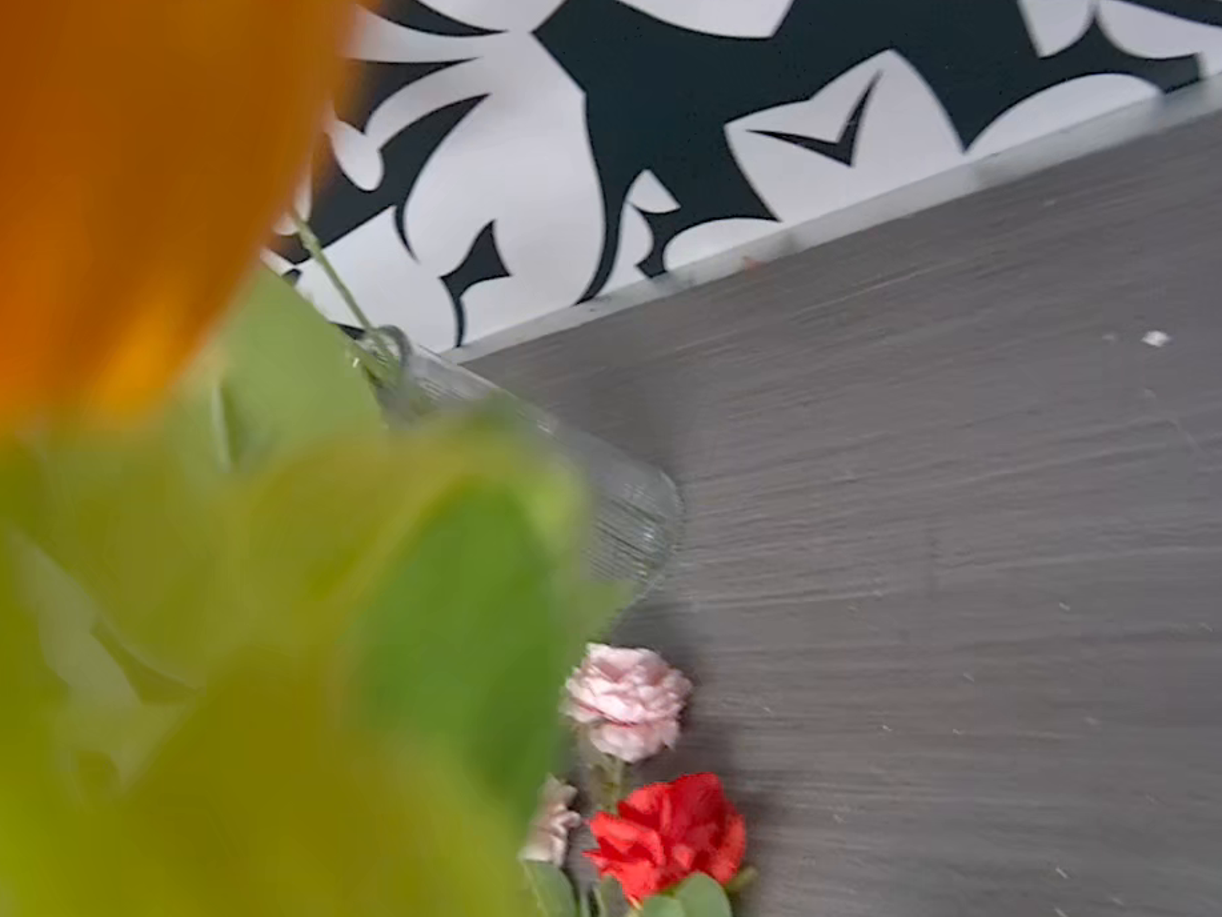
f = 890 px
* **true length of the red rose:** 3.0 inches
